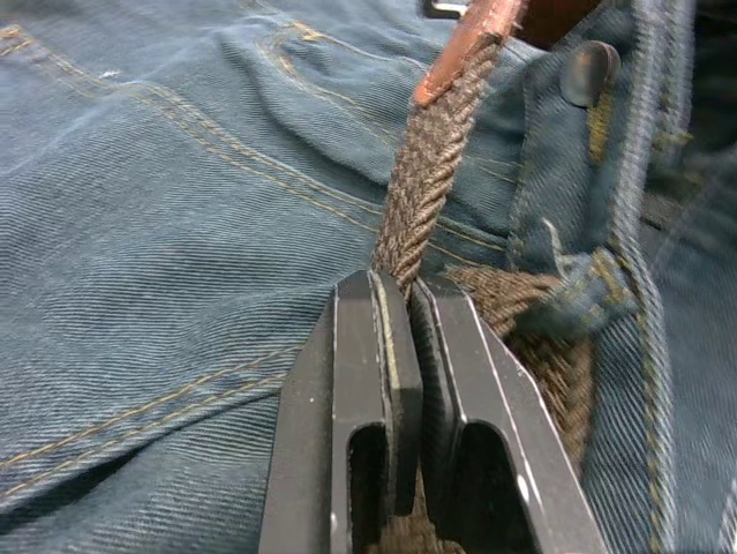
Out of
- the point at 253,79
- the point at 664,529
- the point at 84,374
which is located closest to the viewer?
the point at 664,529

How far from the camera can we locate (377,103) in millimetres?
173

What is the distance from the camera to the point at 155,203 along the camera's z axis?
135mm

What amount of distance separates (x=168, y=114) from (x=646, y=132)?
0.149 metres

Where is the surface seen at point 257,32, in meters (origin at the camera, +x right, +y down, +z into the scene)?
(-0.048, -0.106, 0.196)

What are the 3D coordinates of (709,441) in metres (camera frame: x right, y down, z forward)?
(0.079, 0.038, 0.104)

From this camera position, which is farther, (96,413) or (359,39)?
(359,39)

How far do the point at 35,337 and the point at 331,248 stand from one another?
7.7 centimetres

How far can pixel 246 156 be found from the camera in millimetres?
153

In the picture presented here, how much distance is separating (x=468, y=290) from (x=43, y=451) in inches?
3.66

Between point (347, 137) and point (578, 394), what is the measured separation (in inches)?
4.32

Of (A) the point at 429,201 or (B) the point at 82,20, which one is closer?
(A) the point at 429,201

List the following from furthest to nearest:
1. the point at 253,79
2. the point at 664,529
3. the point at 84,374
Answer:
the point at 253,79 → the point at 84,374 → the point at 664,529

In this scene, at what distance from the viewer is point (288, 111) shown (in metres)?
0.165

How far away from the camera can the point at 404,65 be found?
7.53 inches

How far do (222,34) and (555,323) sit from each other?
0.588 feet

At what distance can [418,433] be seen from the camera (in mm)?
64

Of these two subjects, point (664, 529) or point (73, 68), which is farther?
point (73, 68)

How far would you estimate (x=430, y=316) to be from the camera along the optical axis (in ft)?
0.239

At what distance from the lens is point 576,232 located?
4.41 inches

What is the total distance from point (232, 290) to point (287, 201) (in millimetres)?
38

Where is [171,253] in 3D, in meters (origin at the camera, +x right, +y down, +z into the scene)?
(-0.054, -0.007, 0.126)

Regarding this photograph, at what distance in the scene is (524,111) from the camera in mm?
157
